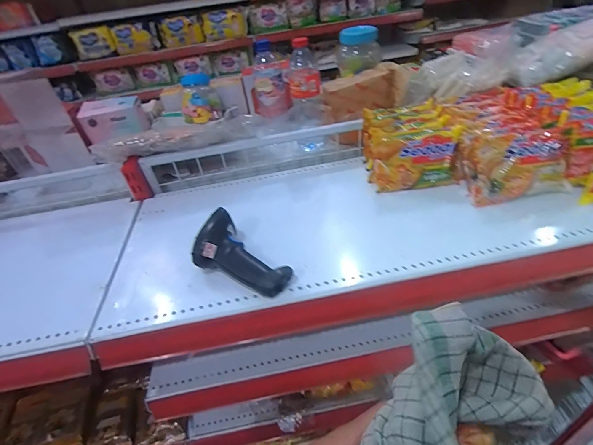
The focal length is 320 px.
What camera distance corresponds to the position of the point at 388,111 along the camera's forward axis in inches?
25.49

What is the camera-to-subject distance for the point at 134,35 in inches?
57.58

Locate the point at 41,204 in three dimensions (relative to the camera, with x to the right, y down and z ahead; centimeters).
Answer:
(-57.1, -4.1, 72.1)

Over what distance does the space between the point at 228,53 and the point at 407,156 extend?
55.41 inches

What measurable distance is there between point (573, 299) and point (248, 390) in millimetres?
600

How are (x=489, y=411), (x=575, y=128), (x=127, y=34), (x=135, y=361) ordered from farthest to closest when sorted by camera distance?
(x=127, y=34), (x=575, y=128), (x=135, y=361), (x=489, y=411)

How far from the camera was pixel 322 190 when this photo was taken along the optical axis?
0.625m

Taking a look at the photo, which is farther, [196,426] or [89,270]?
[196,426]

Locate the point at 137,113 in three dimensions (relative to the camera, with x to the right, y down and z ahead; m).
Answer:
(-0.386, -0.264, 0.781)

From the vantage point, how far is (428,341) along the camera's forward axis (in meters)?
0.209

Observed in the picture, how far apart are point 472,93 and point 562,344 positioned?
21.44 inches

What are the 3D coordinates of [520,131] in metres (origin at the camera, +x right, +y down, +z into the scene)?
(0.369, -0.150, 0.531)

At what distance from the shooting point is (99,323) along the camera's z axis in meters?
0.441

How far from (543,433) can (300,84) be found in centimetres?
133.6

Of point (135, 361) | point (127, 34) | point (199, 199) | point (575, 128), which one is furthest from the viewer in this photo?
point (127, 34)

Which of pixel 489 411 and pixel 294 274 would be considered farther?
pixel 294 274

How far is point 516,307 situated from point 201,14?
5.440 feet

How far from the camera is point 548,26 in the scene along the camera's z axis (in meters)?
0.728

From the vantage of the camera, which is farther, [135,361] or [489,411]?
[135,361]

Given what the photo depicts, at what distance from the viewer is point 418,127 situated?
0.576 meters

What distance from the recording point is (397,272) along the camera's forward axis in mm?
449

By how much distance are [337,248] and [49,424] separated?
70.1cm

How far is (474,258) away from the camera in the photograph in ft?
1.481
